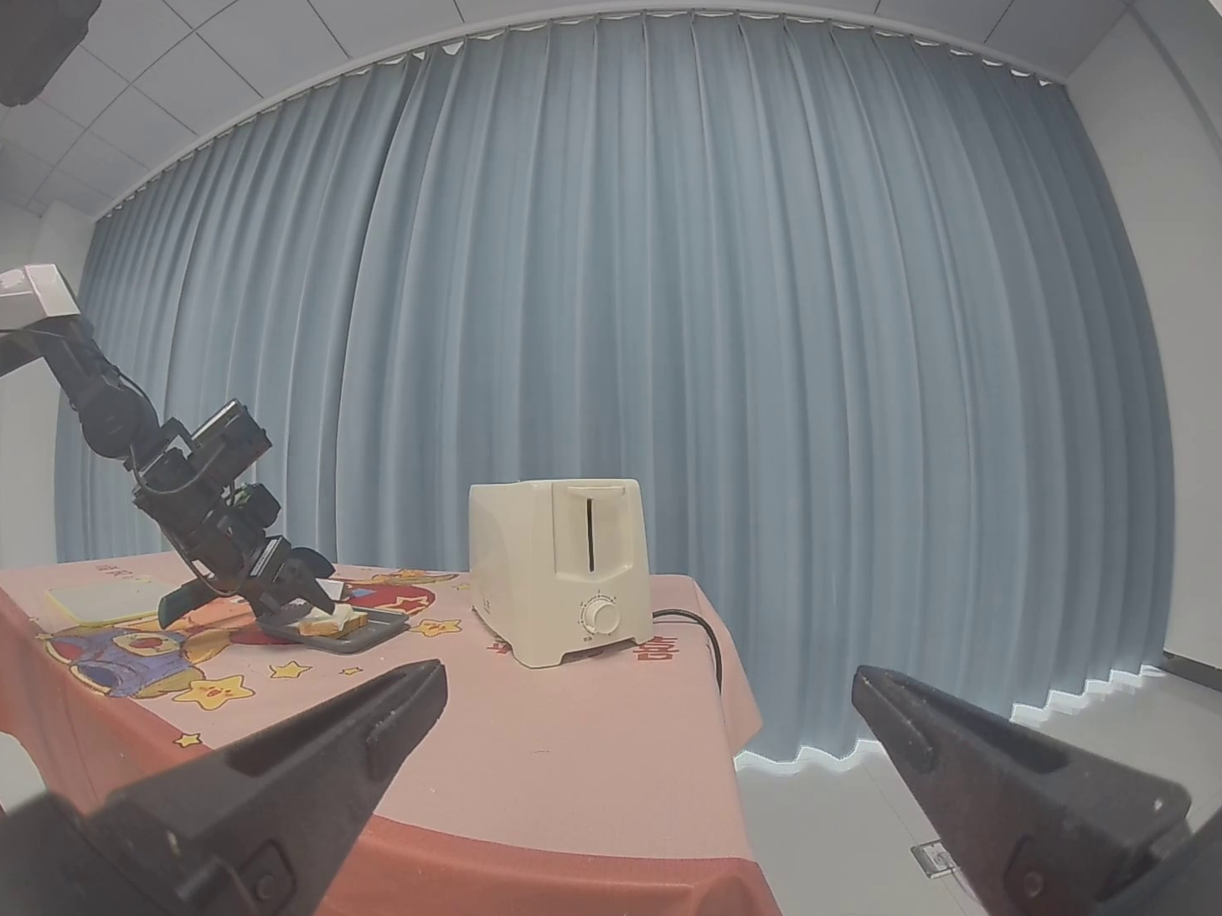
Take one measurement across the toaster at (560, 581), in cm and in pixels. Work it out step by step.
Actual size ≈ 15.3 cm
Opposite edges: (553, 480), (566, 654)
Size in the image = sqrt((566 - 553)^2 + (654 - 480)^2) = 174 px
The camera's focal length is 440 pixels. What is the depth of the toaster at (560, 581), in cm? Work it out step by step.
Depth = focal length * actual size / size in the image = 440 * 15.3 / 174 = 38.7 cm
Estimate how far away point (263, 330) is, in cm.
132.9
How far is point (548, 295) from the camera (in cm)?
129.9
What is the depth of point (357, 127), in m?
1.379
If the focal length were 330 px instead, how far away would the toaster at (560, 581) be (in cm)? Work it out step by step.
Depth = focal length * actual size / size in the image = 330 * 15.3 / 174 = 29.0 cm
